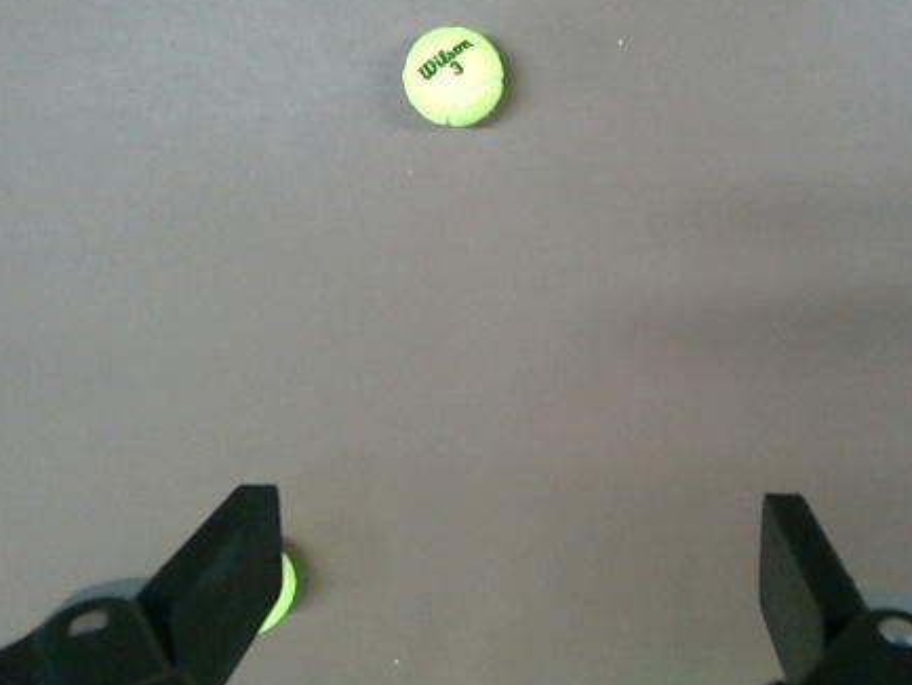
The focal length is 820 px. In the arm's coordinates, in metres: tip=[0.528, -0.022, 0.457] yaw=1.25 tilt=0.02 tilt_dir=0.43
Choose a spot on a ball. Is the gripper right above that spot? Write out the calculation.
Ball: pixel (453, 76)
Where the gripper would land: (553, 251)
Gap right in the image ≈ -0.062 m
Gap up in the image ≈ 0.127 m
Image right, in the arm's axes = (cos(yaw), sin(yaw)) = (cos(1.25), sin(1.25)) = (0.315, 0.949)
Image up, in the arm's axes = (-sin(yaw), cos(yaw)) = (-0.949, 0.315)
Move = gap right × image right + gap up × image up = -0.062 × (0.315, 0.949) + 0.127 × (-0.949, 0.315) = (-0.140, -0.019) m
New position = tip + move = (0.528, -0.022) + (-0.140, -0.019) = (0.388, -0.041) m
Length of the move = √((-0.140)² + (-0.019)²) = 0.141 m
Lined up (within 0.02 m)? 0.141 ≥ 0.02, so no
